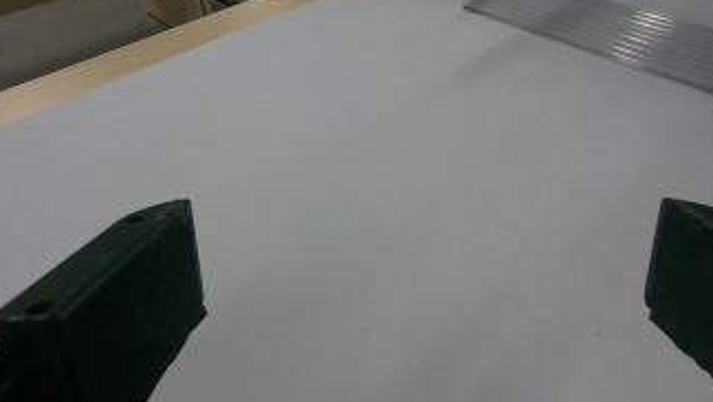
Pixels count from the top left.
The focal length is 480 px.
Input: does the ribs @ [648, 34] sit further than 0.2 m away from the lens
(yes/no)
Output: Yes
